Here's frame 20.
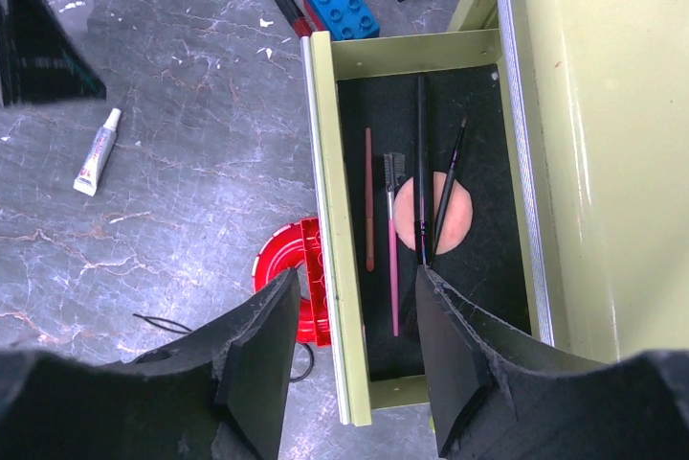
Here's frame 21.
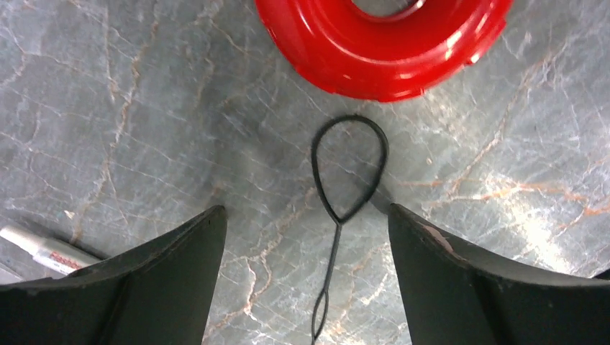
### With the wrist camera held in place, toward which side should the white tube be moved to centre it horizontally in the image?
right

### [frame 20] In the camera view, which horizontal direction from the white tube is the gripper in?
right

